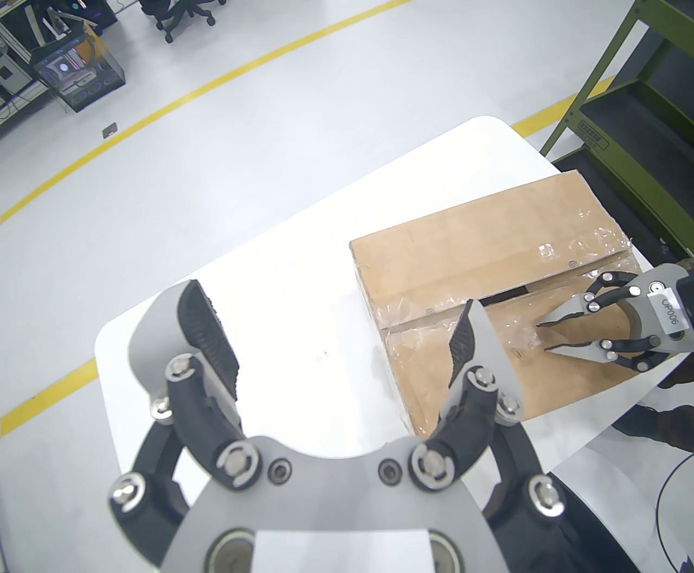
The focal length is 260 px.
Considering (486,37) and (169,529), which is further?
(486,37)

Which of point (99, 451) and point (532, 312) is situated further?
point (99, 451)

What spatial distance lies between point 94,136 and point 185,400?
8.328 ft

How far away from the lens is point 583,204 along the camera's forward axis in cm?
29.2

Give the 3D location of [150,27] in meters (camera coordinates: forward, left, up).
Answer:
(2.110, 1.706, 2.389)

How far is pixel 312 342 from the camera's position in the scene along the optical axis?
0.451 meters

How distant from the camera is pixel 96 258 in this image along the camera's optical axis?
4.313 feet

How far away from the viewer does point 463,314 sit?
0.361 feet

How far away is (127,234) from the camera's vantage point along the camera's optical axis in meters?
1.338

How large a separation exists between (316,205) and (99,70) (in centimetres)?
252.6

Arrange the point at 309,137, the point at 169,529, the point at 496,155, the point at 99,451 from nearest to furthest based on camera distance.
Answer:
the point at 169,529 → the point at 496,155 → the point at 99,451 → the point at 309,137

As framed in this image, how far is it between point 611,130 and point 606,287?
85.9 centimetres

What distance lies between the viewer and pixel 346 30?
1.708 metres

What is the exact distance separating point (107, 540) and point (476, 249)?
1.596m

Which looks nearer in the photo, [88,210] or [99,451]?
[99,451]

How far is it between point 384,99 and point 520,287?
62.35 inches

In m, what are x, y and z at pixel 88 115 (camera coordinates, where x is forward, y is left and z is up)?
(1.761, 1.862, 1.296)

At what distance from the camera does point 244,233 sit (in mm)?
1251

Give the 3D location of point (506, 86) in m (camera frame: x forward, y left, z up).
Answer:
(1.384, -0.962, 1.150)

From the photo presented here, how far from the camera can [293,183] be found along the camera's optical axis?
1.313m

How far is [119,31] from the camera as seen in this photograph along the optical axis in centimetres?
219.2

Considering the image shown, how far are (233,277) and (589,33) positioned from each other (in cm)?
280.1

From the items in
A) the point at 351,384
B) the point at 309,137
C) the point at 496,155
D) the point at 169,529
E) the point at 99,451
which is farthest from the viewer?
the point at 309,137
